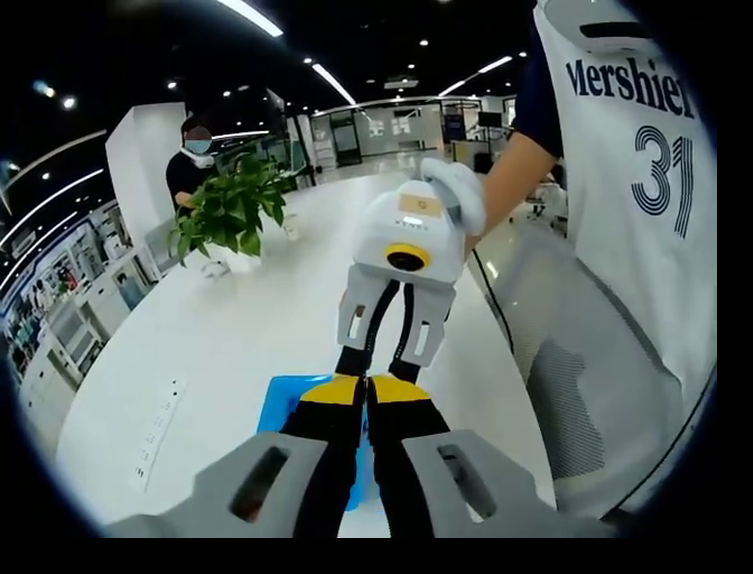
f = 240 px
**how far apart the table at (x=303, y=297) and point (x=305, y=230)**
43.4 centimetres

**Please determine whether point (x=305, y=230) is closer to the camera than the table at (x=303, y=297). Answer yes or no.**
No

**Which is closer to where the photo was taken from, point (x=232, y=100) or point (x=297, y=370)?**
Point (x=297, y=370)

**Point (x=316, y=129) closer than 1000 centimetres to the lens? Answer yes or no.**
Yes

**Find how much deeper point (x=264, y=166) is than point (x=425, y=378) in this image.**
29.4 centimetres

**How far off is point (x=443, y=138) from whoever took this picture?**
521.5 centimetres

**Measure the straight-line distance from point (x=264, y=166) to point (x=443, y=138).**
607.3 centimetres

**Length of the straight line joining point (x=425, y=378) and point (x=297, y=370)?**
19.6 centimetres

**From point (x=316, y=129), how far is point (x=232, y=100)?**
295.4 centimetres

